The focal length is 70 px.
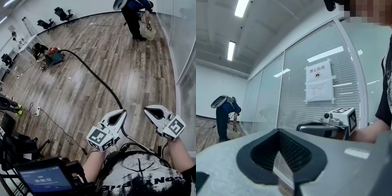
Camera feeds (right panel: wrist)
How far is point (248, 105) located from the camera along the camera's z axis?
2.622 meters

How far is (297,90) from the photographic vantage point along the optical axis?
42.61 inches

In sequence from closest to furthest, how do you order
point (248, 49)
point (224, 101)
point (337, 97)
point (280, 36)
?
1. point (337, 97)
2. point (224, 101)
3. point (280, 36)
4. point (248, 49)

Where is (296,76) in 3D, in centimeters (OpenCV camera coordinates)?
(4.1, -34.0, 114.1)

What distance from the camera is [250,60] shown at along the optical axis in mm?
3318

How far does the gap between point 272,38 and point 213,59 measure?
3.223 meters

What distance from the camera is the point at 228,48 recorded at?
5.154 ft

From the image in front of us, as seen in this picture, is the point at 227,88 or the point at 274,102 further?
the point at 227,88

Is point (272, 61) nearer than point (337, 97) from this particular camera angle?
No

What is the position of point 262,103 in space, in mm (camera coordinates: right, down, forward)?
(-748, 134, 1715)

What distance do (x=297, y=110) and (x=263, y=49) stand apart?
3.087 metres

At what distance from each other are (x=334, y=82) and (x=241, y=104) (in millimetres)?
4251

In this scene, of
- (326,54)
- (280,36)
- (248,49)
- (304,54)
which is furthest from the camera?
(248,49)

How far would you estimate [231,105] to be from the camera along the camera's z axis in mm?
1409

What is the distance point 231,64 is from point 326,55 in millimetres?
4344

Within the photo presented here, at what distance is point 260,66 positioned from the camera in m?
2.436

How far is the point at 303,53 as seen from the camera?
111.2cm

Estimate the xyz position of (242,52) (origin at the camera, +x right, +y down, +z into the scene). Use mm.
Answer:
(-2407, -2260, 2684)

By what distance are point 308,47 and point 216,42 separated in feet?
13.409

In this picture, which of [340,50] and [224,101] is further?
[224,101]

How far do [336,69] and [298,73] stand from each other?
1.783 ft

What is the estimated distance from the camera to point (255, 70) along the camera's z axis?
2.841m

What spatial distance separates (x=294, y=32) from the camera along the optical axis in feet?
4.356
